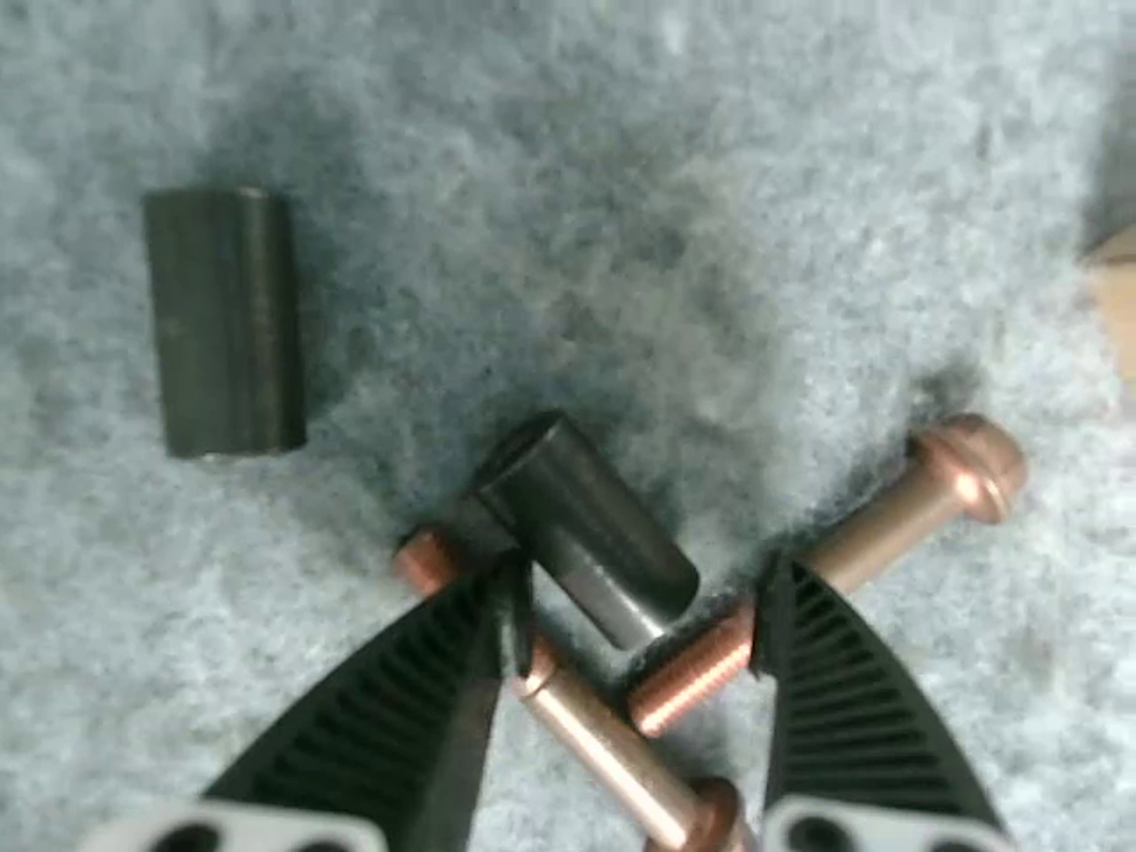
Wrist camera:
> Let me know the length of the short dark metal sleeve near (222, 274). Report lengths in cm.
3.4 cm
> How far away from the viewer does the short dark metal sleeve near (222, 274) sit? Report lengths in cm.
10.2 cm
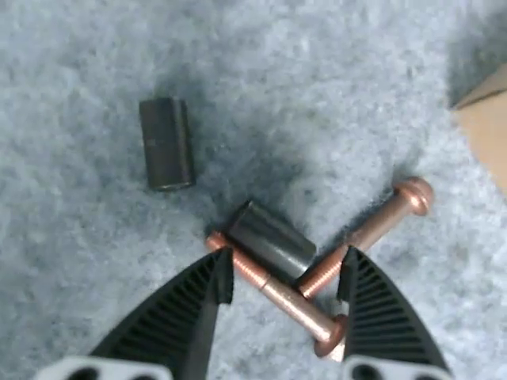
> How far away from the viewer does the bolt near (413, 198) sit? Report lengths in cm.
16.6 cm
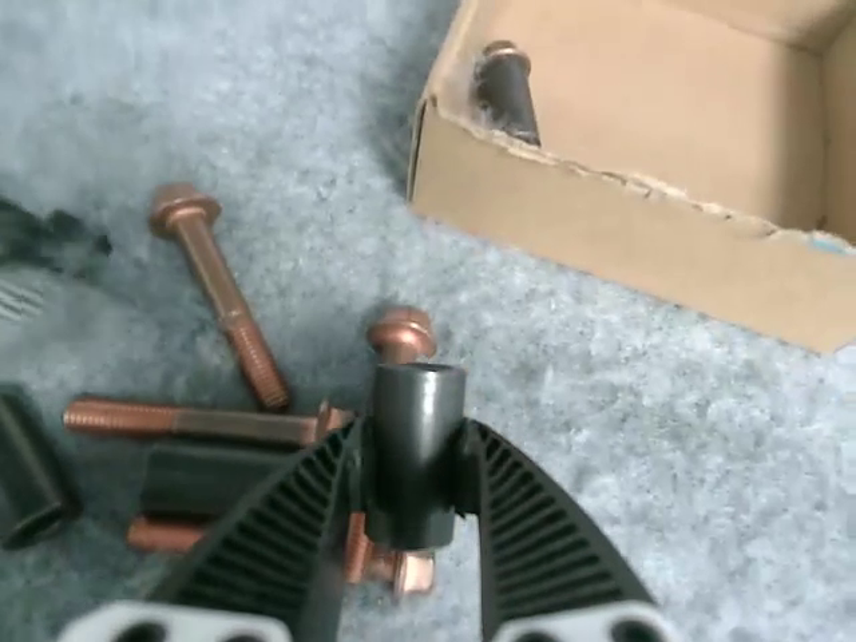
> How far away from the viewer does the short dark metal sleeve near (417, 397) sit? Report lengths in cm.
11.6 cm
